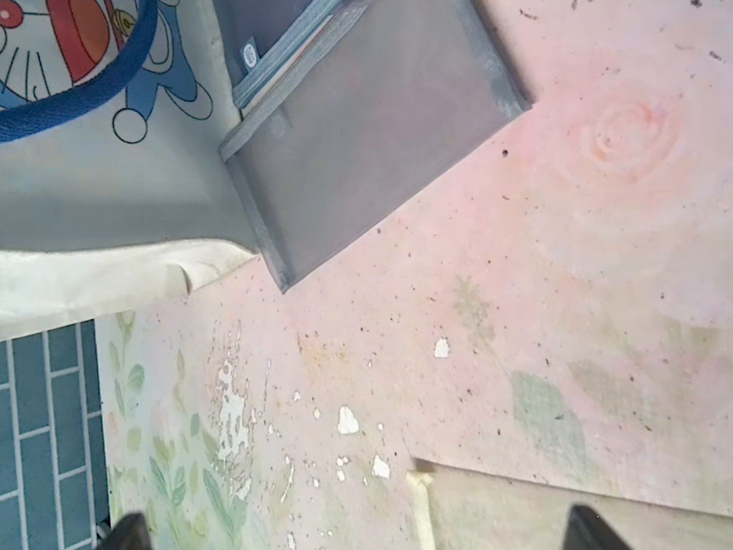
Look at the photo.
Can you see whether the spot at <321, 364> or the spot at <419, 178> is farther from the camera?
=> The spot at <321, 364> sits farther back.
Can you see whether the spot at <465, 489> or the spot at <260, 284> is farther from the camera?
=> The spot at <260, 284> sits farther back.
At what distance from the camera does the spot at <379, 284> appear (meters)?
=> Maybe 0.347 m.
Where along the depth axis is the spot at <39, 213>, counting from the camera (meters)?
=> Approximately 0.335 m.
